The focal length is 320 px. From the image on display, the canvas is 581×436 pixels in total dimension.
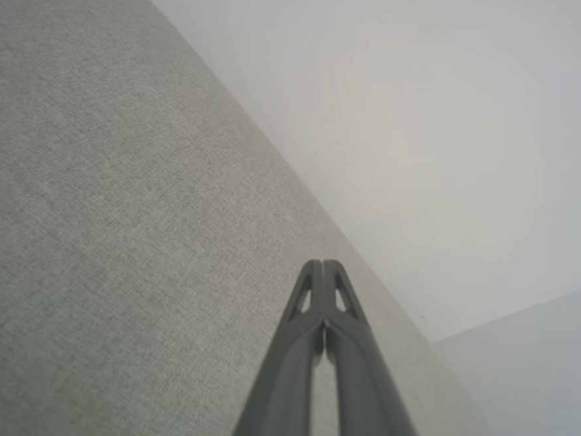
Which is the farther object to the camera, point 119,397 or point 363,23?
point 363,23

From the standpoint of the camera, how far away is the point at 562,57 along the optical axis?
447 millimetres

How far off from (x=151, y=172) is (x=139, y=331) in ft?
0.361

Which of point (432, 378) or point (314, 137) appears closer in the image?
point (432, 378)

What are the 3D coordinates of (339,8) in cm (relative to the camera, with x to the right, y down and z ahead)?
(7.8, -33.4, 50.6)

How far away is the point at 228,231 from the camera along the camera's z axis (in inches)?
10.48

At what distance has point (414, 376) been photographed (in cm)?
38.4

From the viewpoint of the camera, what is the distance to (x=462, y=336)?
77.0 centimetres

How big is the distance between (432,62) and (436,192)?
0.782ft

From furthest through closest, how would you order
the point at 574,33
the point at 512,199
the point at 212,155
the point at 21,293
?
the point at 512,199 > the point at 574,33 > the point at 212,155 > the point at 21,293

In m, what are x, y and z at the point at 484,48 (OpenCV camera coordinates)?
(0.303, -0.267, 0.470)

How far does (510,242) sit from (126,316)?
70.3 centimetres

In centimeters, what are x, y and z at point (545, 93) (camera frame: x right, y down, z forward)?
(41.6, -20.4, 47.9)

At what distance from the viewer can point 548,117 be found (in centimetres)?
49.5

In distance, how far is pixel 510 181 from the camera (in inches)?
22.30

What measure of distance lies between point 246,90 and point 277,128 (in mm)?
87

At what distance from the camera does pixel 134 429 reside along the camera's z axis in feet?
0.523

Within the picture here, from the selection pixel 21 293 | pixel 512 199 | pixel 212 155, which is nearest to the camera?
pixel 21 293

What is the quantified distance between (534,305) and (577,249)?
162mm

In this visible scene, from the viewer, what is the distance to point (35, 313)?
15.5cm

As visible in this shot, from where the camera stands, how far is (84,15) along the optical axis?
0.288 meters

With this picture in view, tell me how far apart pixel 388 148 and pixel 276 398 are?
1.929 ft

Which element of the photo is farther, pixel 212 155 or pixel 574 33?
pixel 574 33
